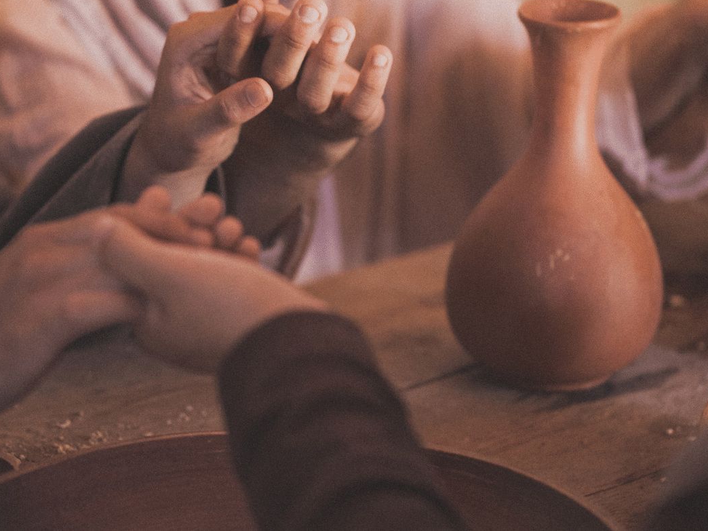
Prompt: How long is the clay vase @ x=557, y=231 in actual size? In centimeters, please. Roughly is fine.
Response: 25

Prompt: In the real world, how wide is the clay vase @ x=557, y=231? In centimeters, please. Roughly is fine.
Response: 12

